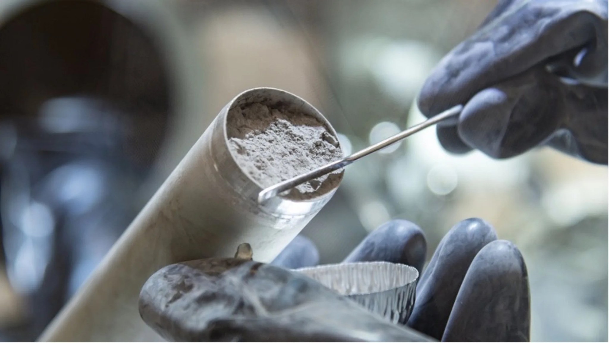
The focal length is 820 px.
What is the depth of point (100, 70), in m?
0.452
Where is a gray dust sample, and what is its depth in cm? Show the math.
Pixel: (282, 148)
Edge pixels: (226, 119), (341, 176)
Span in the image = √((341 − 226)² + (176 − 119)²) = 128 px
Physical span ≈ 4.6 cm
Depth = focal length × physical span / span in the image = 820 × 4.6 / 128 = 29.5 cm
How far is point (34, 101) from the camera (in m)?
0.477
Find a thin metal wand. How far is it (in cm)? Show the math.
Pixel: (353, 156)
Edge pixels: (258, 198), (461, 108)
Span in the image = √((461 − 258)² + (198 − 108)²) = 222 px
Physical span ≈ 7.9 cm
Depth = focal length × physical span / span in the image = 820 × 7.9 / 222 = 29.2 cm
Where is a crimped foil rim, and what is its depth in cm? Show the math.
Pixel: (362, 277)
Edge pixels: (294, 270), (417, 277)
Span in the image = √((417 − 294)² + (277 − 270)²) = 123 px
Physical span ≈ 5.3 cm
Depth = focal length × physical span / span in the image = 820 × 5.3 / 123 = 35.3 cm
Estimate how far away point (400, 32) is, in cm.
44.6
